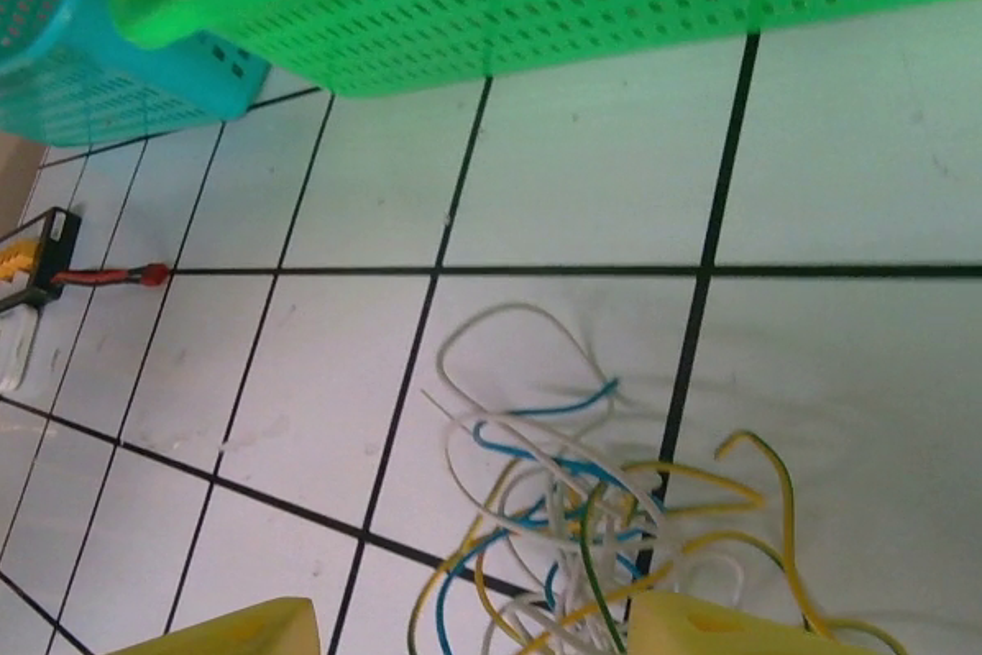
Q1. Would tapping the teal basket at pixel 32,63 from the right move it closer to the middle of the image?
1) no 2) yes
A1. 1) no

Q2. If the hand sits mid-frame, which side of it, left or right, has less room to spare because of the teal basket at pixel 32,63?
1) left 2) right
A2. 1) left

